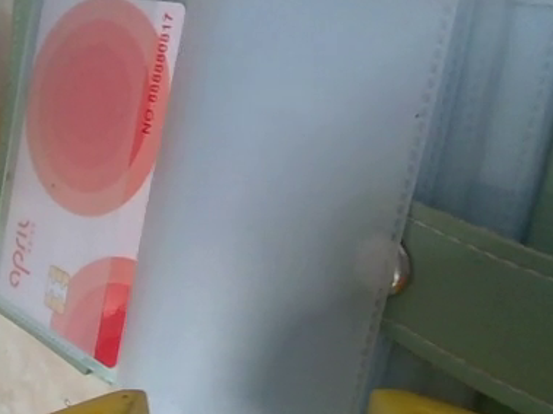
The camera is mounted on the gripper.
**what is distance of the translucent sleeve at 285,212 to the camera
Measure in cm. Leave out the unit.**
9.9

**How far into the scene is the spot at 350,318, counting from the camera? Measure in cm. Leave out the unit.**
9.2

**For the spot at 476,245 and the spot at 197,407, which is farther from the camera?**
spot at 197,407

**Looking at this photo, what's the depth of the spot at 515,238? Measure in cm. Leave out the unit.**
9.1

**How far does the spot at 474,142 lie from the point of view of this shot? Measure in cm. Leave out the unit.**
9.3

